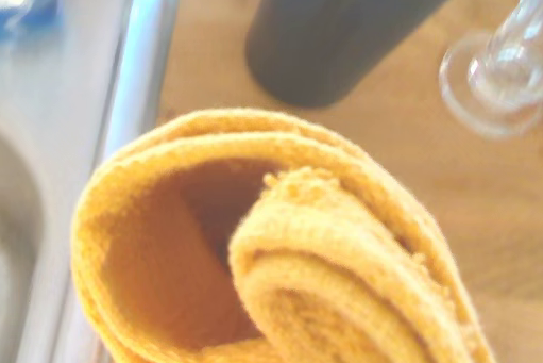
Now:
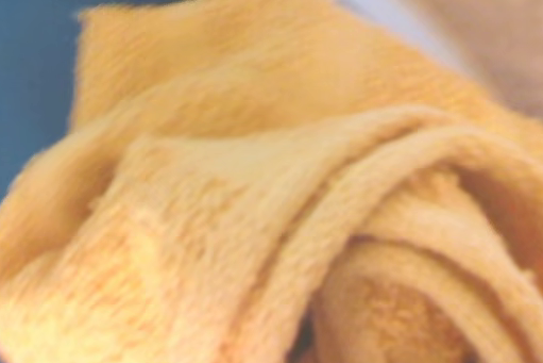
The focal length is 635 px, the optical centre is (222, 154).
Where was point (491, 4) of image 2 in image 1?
out of view
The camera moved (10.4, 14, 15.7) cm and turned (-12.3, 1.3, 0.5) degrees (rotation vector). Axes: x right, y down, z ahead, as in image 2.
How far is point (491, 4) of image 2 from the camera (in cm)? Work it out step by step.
Match in image 1: out of view, so can't triangulate
Depth by eye ~ 20.9 cm
